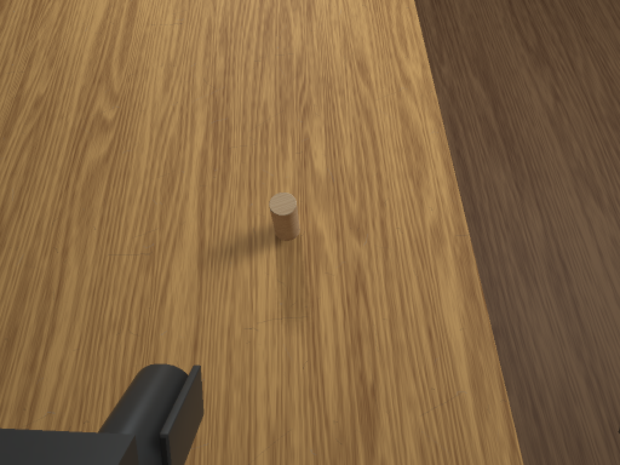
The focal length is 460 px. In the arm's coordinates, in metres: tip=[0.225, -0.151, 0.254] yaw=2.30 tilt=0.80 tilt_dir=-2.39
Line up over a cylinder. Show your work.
Cylinder: at (285, 216)
Where the gripper would land, going straight down: (358, 451)
Gap right in the picture ≈ -0.056 m
Gap up in the picture ≈ 0.157 m
Picture right, in the arm's axes = (cos(yaw), sin(yaw)) = (cos(2.30), sin(2.30)) = (-0.666, 0.746)
Picture up, in the arm's axes = (-sin(yaw), cos(yaw)) = (-0.746, -0.666)
Move = gap right × picture right + gap up × picture up = -0.056 × (-0.666, 0.746) + 0.157 × (-0.746, -0.666) = (-0.080, -0.146) m
Target = tip + move = (0.225, -0.151) + (-0.080, -0.146) = (0.145, -0.297) m
Distance to move = √((-0.080)² + (-0.146)²) = 0.166 m
Lined up to begin with (within 0.02 m)? 0.166 ≥ 0.02, so no
